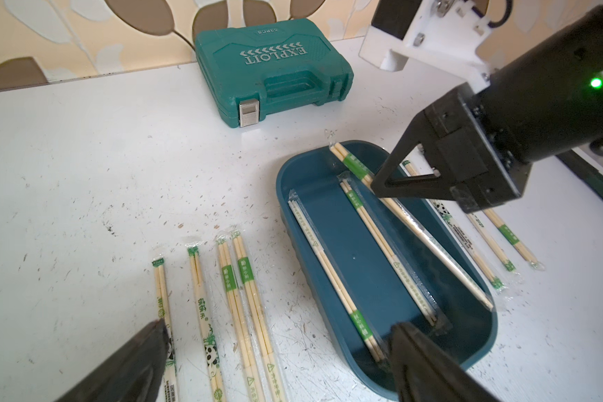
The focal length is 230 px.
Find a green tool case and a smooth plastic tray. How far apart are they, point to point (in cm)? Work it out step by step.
Green tool case: pixel (272, 68), depth ≈ 38.5 cm
Smooth plastic tray: pixel (307, 173), depth ≈ 31.5 cm
Gap in the image plane ≈ 17.9 cm
Depth gap = 38.5 - 31.5 = 7.0 cm
Straight-line distance = √(gap in the image plane² + depth gap²) = √(17.9² + 7.0²) = 19.2 cm
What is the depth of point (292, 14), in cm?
51.0
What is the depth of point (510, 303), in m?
0.290
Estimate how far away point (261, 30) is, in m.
0.433
